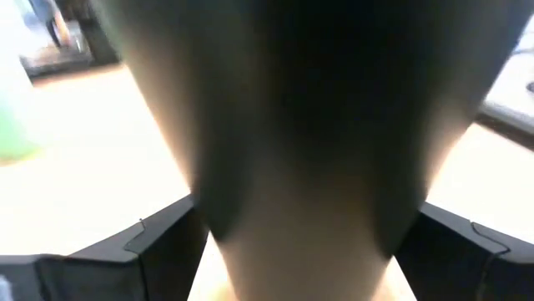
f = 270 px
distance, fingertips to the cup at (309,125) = 6.6 cm
